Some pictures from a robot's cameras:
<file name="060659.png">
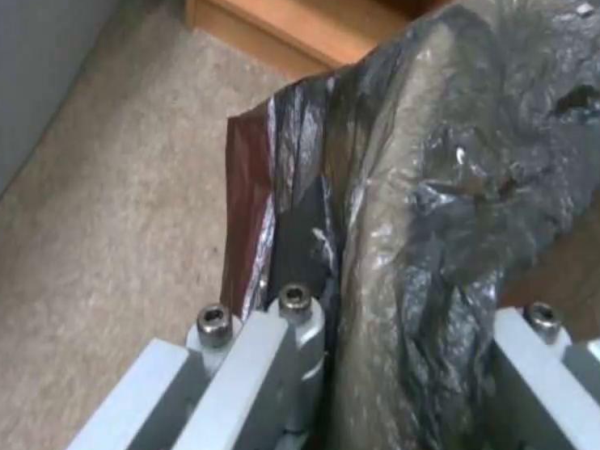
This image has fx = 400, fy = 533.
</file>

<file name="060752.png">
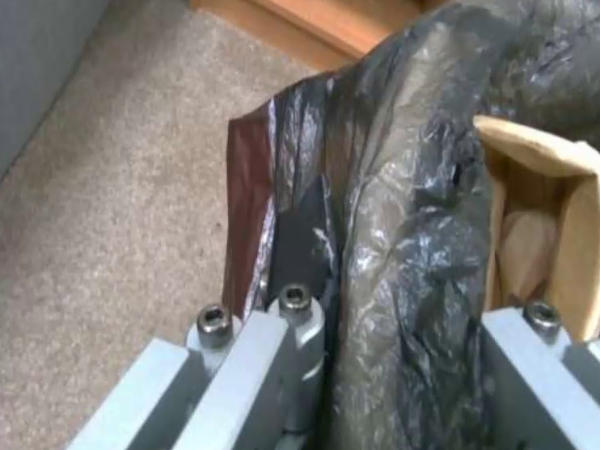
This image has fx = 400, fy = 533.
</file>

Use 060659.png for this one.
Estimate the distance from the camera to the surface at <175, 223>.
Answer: 47.3 cm.
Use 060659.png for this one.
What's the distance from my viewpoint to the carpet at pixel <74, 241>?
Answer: 42.7 cm.
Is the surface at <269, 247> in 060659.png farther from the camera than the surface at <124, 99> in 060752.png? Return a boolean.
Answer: False
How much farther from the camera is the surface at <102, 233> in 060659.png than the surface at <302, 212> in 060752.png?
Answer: 30.7 cm.
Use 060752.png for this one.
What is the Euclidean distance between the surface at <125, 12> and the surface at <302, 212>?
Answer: 57.0 cm.
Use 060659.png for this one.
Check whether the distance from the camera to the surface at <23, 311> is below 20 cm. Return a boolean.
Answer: False
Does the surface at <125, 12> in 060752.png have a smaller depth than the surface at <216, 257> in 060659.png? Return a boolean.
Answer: False
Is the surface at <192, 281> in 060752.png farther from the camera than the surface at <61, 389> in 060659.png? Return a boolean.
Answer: True
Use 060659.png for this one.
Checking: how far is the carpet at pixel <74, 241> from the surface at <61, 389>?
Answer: 12.2 cm.
